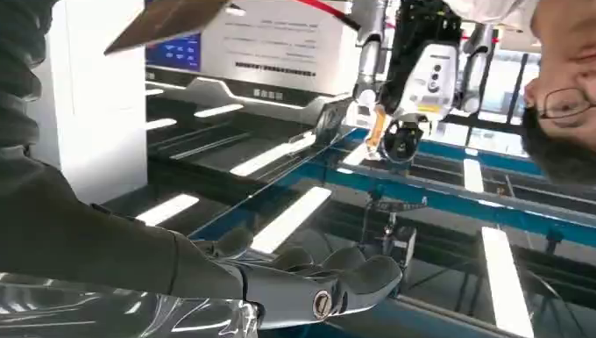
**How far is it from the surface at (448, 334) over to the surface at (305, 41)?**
6.18 meters

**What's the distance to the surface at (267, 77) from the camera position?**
7.68 meters

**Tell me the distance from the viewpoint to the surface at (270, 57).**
7.55 meters

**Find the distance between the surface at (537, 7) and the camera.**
0.77 meters

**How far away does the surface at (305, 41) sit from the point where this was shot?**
7.29 meters

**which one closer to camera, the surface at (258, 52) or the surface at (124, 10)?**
the surface at (124, 10)

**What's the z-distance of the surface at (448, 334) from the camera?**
2.19 meters

